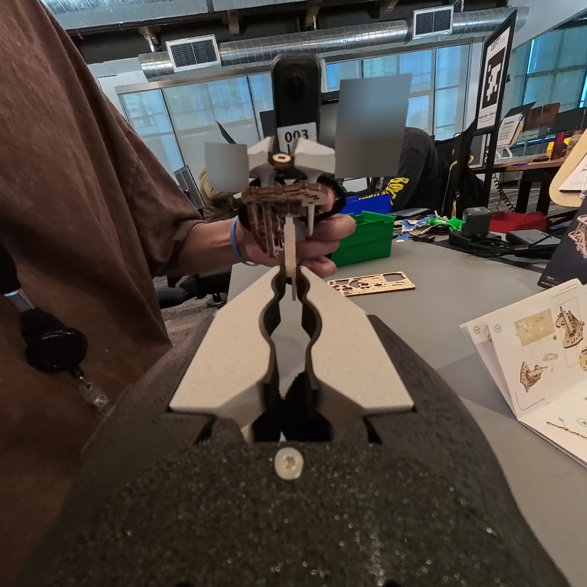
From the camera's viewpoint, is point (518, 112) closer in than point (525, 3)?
yes
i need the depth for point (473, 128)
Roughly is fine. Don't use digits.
forty-four inches
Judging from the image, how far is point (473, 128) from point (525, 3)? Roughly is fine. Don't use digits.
two hundred thirty-two inches
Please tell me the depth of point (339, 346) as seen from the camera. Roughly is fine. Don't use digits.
three inches
